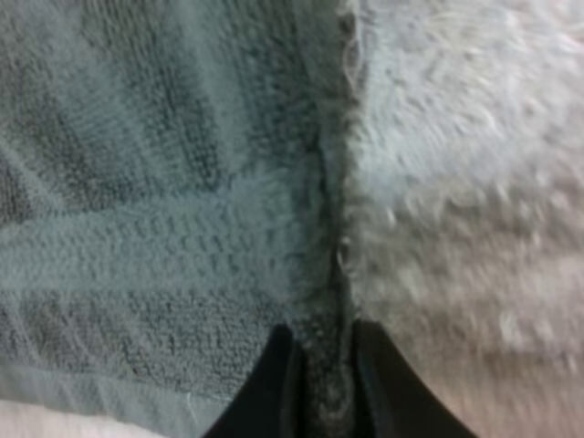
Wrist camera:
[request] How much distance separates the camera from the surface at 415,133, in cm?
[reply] ~10.5 centimetres
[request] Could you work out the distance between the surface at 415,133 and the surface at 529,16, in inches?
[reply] ~1.1 inches
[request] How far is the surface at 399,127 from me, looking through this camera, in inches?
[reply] ~4.1 inches
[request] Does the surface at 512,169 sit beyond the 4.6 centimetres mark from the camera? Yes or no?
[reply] yes
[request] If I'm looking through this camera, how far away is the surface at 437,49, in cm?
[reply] ~10.0 centimetres
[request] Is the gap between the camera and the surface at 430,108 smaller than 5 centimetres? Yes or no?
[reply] no
